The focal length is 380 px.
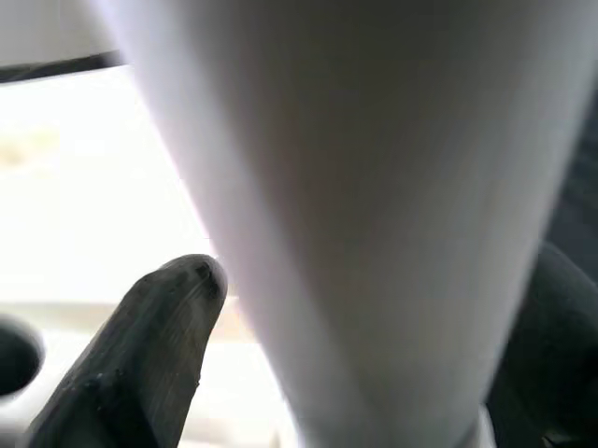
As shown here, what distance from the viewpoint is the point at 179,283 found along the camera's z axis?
0.259ft

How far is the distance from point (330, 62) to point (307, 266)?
0.05 m

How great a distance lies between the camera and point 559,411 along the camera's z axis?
0.210ft

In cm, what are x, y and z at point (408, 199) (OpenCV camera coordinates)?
(1.4, -0.3, 4.8)

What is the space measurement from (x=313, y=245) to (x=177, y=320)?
0.097 ft

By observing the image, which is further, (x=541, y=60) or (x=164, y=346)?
(x=164, y=346)

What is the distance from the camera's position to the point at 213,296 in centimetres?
8.4

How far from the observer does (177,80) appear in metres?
0.06

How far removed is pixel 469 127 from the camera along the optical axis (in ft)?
0.14

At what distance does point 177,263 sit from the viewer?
9.6cm

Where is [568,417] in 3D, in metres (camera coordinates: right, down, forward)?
(0.046, 0.033, 0.063)

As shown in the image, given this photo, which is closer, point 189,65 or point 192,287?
point 189,65

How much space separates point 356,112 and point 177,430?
6.5 centimetres

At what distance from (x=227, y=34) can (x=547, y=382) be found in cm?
7.2

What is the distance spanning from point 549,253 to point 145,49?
7.6 centimetres

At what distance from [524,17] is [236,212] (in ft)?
0.14

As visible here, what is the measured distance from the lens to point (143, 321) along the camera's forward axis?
65 millimetres

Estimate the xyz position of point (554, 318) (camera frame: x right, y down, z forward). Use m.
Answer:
(0.040, 0.015, 0.058)

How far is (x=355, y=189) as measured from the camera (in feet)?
0.16

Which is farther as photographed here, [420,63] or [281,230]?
[281,230]

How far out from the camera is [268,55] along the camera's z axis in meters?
0.04
